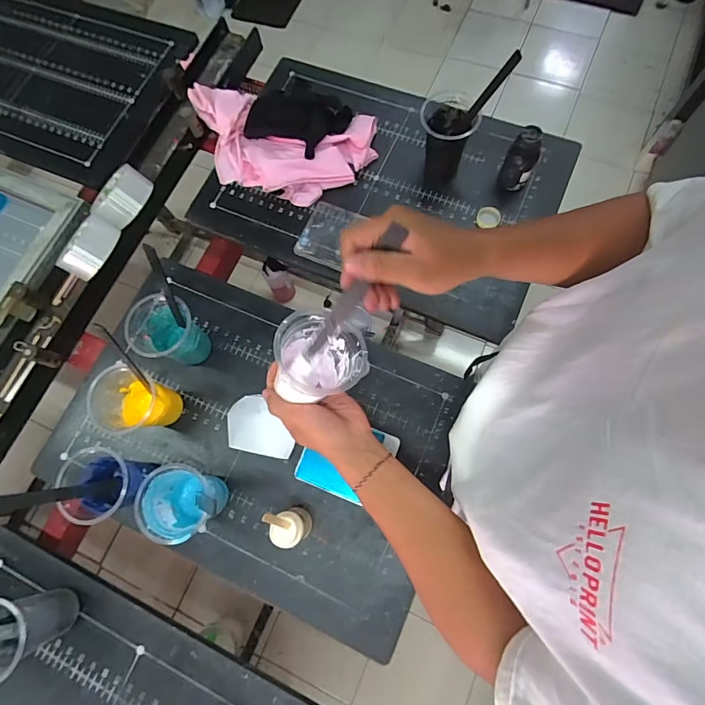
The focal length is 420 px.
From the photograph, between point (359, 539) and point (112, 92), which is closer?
point (359, 539)

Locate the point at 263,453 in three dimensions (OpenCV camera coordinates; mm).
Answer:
(-131, 149, 617)

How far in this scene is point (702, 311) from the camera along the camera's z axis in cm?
24.7

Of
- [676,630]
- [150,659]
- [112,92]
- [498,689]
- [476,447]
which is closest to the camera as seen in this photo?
[676,630]

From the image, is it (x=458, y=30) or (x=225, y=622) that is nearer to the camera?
(x=225, y=622)

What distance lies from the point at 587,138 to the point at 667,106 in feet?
0.817

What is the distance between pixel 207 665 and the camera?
0.551 meters

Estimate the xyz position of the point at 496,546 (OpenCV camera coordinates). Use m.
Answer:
(0.116, 0.157, 0.337)

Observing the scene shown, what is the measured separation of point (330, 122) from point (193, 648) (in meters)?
0.830

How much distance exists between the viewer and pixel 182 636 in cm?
56.5

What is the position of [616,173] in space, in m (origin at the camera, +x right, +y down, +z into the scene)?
(0.912, -0.619, 1.442)

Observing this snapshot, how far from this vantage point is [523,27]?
1505 millimetres

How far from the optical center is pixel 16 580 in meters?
0.599

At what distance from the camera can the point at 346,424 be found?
45.1cm

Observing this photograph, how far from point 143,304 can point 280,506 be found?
1.113ft

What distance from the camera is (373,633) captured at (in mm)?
551

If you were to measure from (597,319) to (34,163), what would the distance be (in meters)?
0.999

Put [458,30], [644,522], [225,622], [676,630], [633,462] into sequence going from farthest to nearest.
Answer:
[458,30] > [225,622] > [633,462] > [644,522] > [676,630]

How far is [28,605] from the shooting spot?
518 mm

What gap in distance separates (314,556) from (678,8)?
1.994 m

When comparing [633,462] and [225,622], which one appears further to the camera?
[225,622]

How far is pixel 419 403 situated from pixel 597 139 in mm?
1383

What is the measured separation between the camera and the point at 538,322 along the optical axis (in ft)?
1.374
